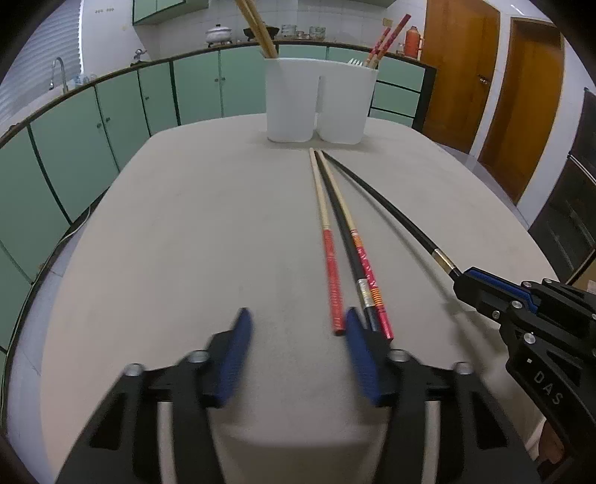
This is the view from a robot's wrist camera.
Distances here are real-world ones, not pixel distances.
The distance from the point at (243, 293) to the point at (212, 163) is 18.8 cm.
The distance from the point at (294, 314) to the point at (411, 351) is 7.6 cm.
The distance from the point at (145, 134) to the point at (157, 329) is 184.7 cm.
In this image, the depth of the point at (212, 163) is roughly 25.1 cm.
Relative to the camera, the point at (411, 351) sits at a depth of 11.7 cm.
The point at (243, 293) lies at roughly 14.1 cm from the camera.
